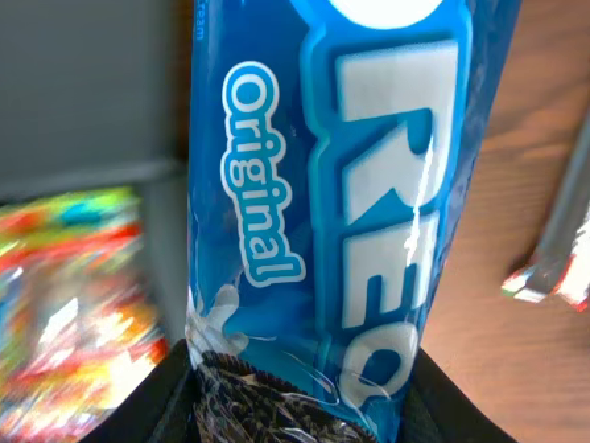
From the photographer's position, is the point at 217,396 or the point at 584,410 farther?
the point at 584,410

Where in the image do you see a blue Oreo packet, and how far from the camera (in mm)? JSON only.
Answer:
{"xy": [330, 177], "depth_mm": 60}

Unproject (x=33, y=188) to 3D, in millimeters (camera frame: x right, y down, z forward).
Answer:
(-113, -14, 182)

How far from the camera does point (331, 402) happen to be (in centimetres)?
6.4

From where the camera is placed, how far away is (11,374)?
272mm

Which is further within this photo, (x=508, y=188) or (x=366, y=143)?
(x=508, y=188)

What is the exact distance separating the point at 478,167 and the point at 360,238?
19.6 centimetres

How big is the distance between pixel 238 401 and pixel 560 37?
9.28 inches

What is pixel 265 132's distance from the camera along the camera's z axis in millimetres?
60

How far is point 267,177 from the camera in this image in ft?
0.201

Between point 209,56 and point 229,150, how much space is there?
1.3 centimetres

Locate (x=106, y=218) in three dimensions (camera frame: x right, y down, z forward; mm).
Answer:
(-112, -2, 250)

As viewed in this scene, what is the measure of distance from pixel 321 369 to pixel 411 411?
15 millimetres

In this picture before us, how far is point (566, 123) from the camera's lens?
22.1cm

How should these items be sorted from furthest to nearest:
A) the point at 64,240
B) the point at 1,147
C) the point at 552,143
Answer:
the point at 64,240 → the point at 552,143 → the point at 1,147

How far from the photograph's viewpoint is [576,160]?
208 millimetres

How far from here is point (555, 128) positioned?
222 millimetres

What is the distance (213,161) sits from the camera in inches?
2.47
